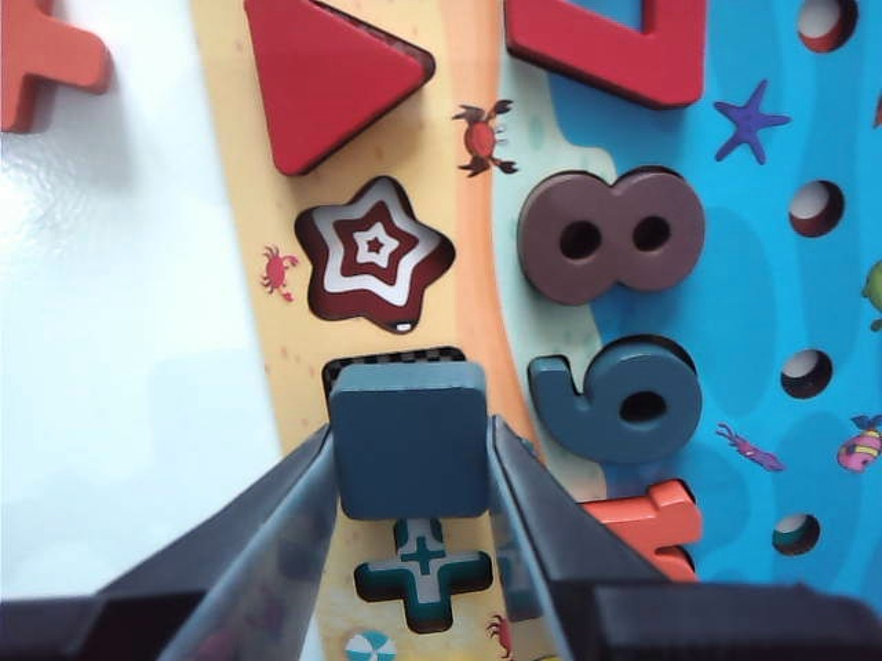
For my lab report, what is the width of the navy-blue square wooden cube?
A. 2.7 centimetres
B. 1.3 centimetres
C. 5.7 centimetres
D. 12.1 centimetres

A

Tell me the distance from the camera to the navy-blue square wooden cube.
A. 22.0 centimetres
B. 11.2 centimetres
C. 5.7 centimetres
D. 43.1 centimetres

B

